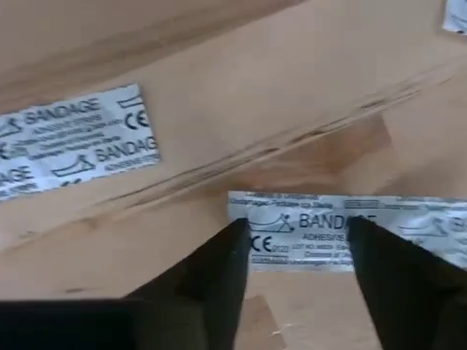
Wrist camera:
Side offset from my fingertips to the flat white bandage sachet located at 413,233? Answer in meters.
0.040 m to the right.
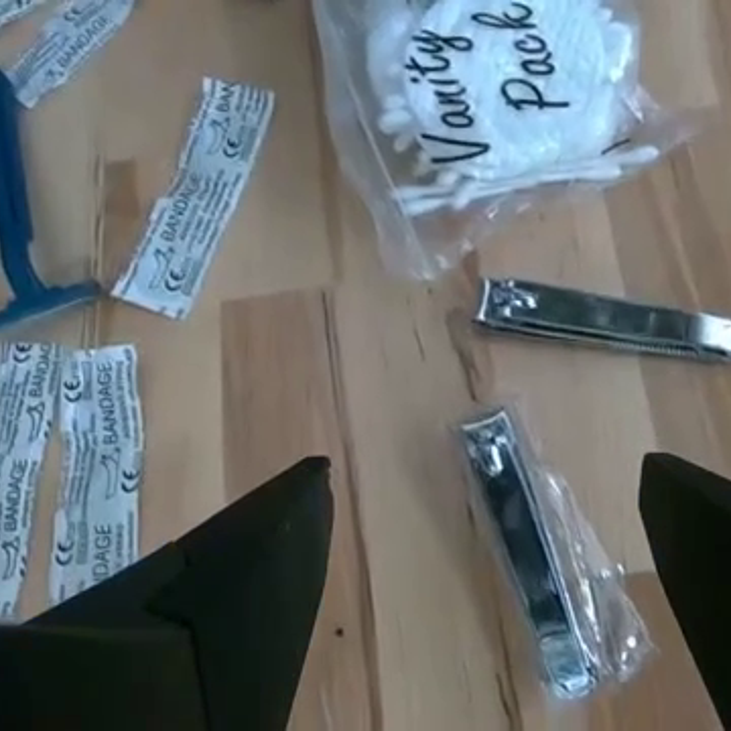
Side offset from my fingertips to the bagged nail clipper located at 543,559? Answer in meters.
0.018 m to the right.
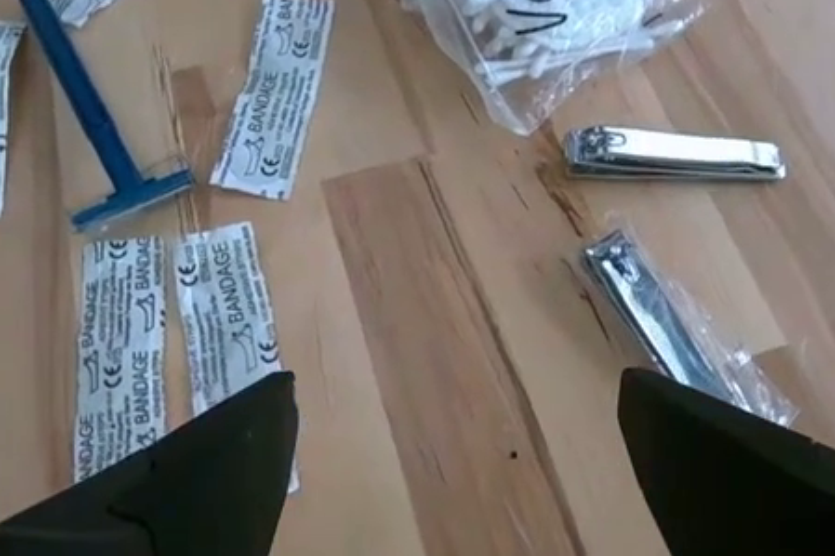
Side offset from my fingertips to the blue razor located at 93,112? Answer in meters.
0.120 m to the left.
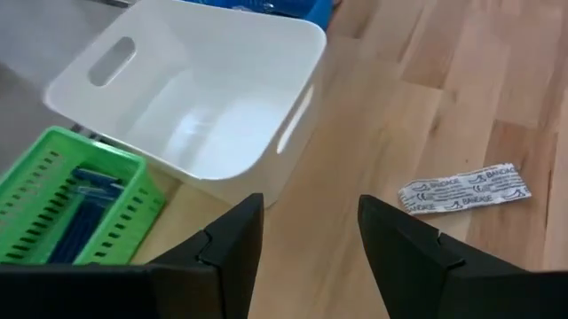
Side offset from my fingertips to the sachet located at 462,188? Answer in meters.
0.121 m to the right.
